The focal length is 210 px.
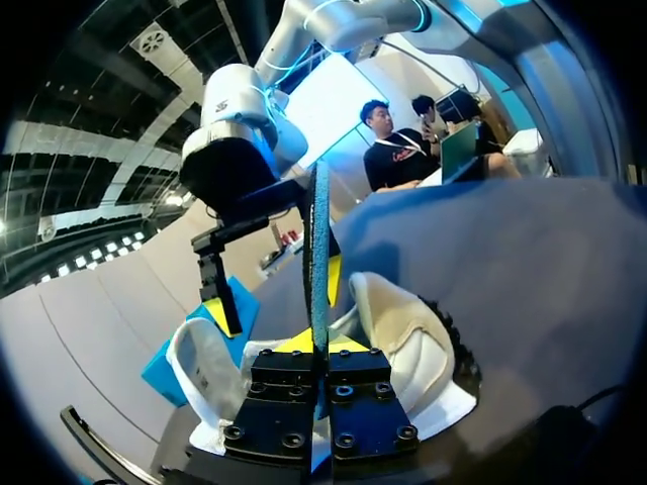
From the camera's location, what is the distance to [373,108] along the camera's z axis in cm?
119.5

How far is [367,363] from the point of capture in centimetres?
7.6

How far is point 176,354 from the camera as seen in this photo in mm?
86

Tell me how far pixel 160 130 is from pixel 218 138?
631.2 centimetres

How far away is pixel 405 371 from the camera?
82 millimetres

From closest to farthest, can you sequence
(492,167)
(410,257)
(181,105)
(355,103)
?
(410,257) < (492,167) < (355,103) < (181,105)

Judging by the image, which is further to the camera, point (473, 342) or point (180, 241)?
point (180, 241)

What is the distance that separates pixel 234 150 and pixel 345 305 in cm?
28.8

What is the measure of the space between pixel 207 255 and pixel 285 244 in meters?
1.74

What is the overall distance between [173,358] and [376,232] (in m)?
0.51

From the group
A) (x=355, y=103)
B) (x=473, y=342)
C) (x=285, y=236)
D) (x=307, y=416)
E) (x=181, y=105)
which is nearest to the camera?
(x=307, y=416)

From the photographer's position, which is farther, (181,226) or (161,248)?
(181,226)

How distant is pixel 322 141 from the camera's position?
1780mm

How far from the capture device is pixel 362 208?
2.913ft

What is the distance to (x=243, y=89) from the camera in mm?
198

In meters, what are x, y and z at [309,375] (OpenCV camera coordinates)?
(-0.005, 0.050, 0.073)

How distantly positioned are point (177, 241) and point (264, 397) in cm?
274.8

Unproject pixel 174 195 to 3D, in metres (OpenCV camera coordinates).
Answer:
(-4.907, -1.733, 5.764)

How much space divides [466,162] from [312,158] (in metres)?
1.39

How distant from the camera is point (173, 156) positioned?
4.94 m

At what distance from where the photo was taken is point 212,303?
16.4 centimetres

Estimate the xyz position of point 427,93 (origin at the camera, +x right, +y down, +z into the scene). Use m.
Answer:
(1.263, -1.843, 1.832)

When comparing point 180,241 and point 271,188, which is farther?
point 180,241
